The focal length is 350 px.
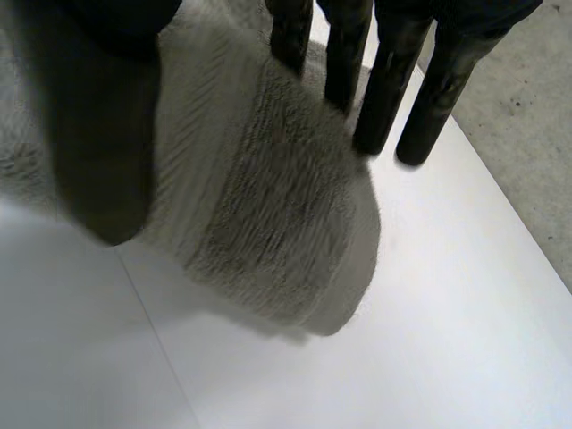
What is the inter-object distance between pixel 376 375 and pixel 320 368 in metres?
0.04

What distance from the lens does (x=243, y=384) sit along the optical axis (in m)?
0.14

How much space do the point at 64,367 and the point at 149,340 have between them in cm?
2.7

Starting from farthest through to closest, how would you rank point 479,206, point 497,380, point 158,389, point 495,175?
point 495,175, point 479,206, point 497,380, point 158,389

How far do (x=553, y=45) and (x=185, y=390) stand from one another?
0.57 meters

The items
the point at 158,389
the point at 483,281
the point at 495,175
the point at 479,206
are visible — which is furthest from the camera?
the point at 495,175

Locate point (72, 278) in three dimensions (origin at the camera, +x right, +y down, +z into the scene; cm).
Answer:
(-7.4, 2.3, 12.2)

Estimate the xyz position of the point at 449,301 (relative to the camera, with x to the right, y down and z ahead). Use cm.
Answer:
(12.7, 6.9, 26.7)

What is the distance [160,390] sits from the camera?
12.4cm

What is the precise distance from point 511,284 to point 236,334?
336mm

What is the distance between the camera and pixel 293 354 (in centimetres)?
16.3

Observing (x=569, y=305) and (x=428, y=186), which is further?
(x=569, y=305)

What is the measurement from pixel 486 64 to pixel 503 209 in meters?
0.21

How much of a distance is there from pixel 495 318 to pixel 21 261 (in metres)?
0.34

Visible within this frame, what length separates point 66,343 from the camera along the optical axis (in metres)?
0.11

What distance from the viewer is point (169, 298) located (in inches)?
5.52

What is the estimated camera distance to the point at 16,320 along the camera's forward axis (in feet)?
0.36

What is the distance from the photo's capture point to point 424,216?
12.63 inches

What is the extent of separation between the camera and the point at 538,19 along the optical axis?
1.491 ft

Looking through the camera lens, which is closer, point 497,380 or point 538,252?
point 497,380

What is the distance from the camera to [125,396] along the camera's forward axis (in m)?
0.12

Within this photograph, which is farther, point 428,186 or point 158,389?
point 428,186

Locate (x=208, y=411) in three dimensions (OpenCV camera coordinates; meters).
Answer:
(-0.028, 0.075, 0.130)
